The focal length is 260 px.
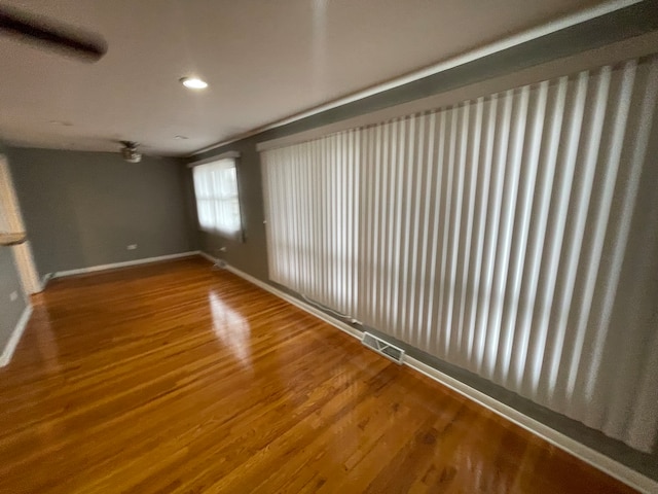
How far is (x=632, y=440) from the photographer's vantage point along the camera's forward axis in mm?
1207

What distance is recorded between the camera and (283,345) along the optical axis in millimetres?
2475

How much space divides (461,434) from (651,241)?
1377mm

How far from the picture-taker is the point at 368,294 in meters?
2.35

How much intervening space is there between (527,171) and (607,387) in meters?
1.13

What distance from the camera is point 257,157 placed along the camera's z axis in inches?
136

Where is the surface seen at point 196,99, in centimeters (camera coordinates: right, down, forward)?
(-111, -124, 215)

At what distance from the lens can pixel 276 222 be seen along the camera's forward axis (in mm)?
3371

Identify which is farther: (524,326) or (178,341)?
(178,341)

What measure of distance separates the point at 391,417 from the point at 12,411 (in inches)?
101

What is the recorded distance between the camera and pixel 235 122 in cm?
294

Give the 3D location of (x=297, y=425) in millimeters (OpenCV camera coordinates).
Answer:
(-197, 1122, 1612)

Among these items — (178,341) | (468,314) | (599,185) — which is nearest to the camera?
(599,185)

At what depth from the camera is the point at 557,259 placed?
132cm

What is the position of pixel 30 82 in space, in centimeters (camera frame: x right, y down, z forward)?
(-199, -109, 171)

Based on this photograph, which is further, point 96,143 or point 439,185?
point 96,143

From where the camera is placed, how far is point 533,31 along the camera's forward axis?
130 cm

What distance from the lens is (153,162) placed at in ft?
17.8

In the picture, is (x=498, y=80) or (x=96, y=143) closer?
(x=498, y=80)

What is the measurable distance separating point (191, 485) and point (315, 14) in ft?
7.62

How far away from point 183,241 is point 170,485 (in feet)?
18.3

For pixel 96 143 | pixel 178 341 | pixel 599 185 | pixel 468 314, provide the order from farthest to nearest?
pixel 96 143 > pixel 178 341 > pixel 468 314 > pixel 599 185

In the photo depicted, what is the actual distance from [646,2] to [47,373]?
4292 millimetres
